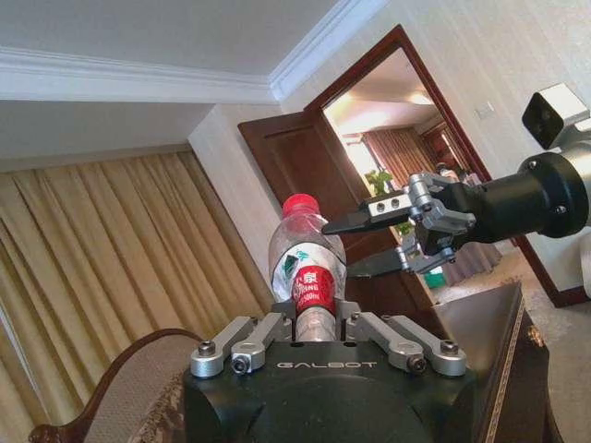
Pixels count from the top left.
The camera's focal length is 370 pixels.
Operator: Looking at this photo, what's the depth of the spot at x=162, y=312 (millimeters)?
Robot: Approximately 2485 millimeters
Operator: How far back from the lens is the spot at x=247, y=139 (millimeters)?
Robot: Approximately 2367 millimeters
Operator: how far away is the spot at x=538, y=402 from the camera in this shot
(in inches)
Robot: Approximately 23.3 inches
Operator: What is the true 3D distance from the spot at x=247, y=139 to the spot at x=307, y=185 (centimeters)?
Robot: Approximately 51.5 centimeters
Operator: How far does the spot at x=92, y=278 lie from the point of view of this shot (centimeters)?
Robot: Approximately 227.8 centimeters
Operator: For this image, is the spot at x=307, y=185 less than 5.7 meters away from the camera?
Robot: Yes
